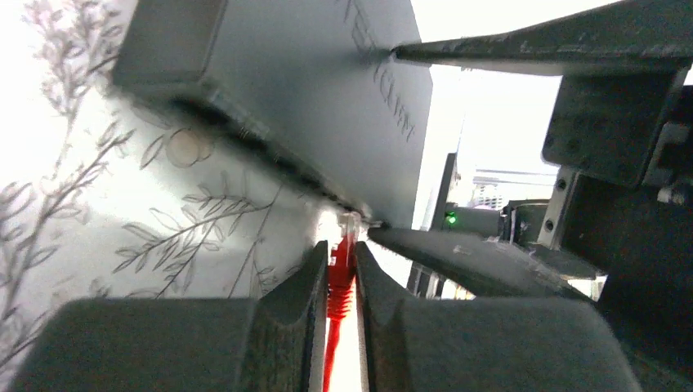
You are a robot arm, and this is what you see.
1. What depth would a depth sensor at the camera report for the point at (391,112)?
Looks like 14.9 cm.
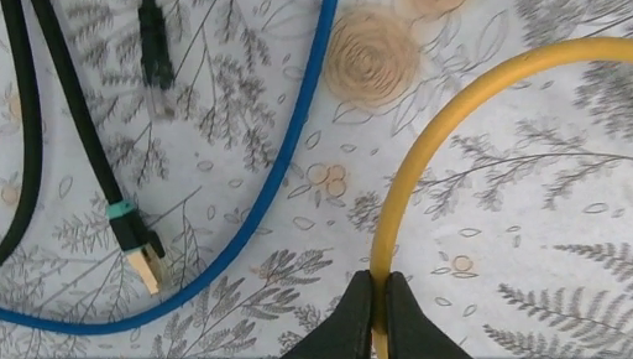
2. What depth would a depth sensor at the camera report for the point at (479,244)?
Looks like 21.5 cm.
